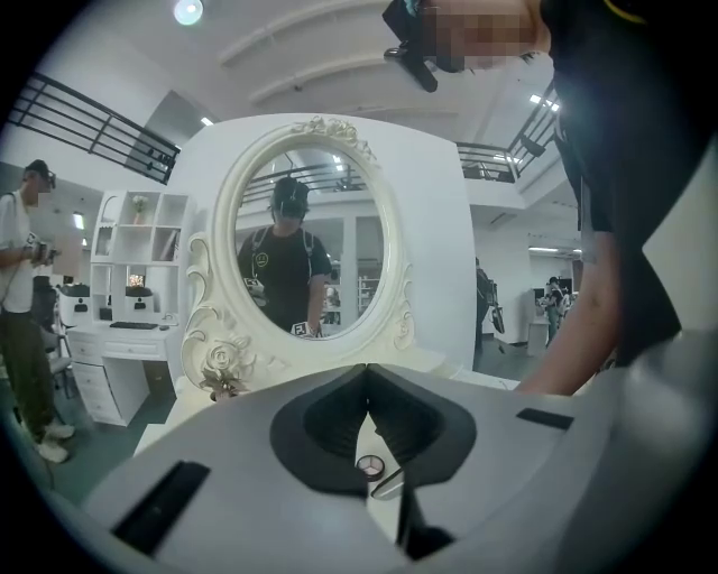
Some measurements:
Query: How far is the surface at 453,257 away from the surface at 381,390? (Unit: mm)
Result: Somewhere around 857 mm.
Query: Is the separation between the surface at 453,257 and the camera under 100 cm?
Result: yes
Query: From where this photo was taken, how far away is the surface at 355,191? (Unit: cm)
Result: 53.5 cm, roughly.
